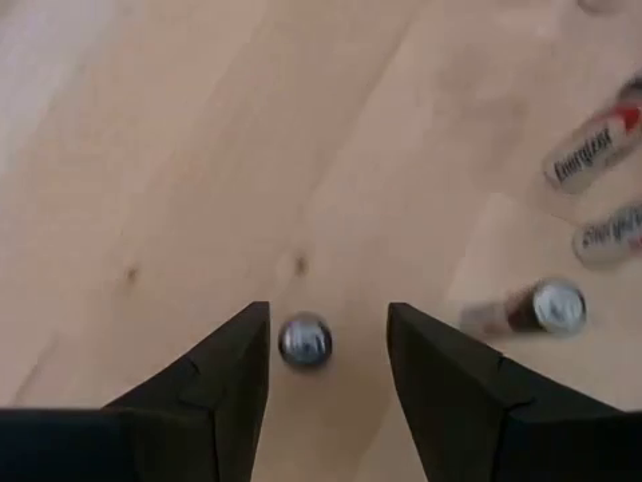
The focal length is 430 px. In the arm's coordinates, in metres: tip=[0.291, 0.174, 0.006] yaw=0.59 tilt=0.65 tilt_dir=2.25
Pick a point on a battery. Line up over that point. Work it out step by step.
Battery: pixel (491, 315)
Spot straight below the gripper: (336, 328)
Offset right in the picture: about 0.043 m
Offset up in the picture: about 0.004 m
Picture right, in the arm's axes = (cos(yaw), sin(yaw)) = (cos(0.59), sin(0.59)) = (0.831, 0.556)
Picture up, in the arm's axes = (-sin(yaw), cos(yaw)) = (-0.556, 0.831)
Move = offset right * picture right + offset up * picture up = 0.043 * (0.831, 0.556) + 0.004 * (-0.556, 0.831) = (0.034, 0.027) m
Goal = tip + move = (0.291, 0.174) + (0.034, 0.027) = (0.325, 0.201) m
Length of the move = sqrt(0.034^2 + 0.027^2) = 0.043 m
Lined up before the move (within 0.02 m)? 0.043 >= 0.02, so no
